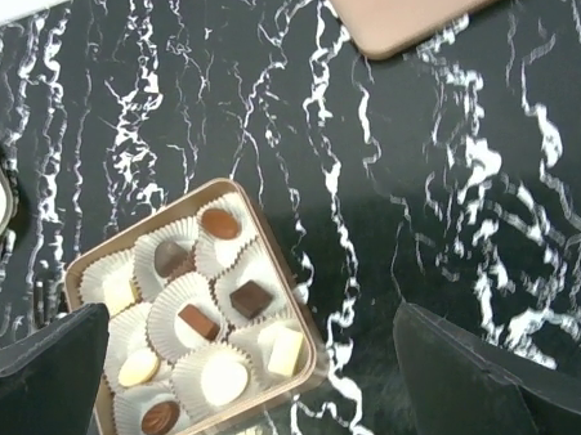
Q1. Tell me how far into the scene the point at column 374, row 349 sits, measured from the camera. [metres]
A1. 0.400

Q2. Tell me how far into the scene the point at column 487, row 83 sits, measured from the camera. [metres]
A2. 0.458

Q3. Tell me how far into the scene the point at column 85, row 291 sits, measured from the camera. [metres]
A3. 0.456

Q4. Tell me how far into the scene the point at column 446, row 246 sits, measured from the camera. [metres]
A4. 0.415

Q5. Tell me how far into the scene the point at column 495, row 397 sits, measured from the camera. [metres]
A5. 0.088

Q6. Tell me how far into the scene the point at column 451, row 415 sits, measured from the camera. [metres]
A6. 0.106

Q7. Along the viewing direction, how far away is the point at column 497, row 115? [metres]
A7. 0.445

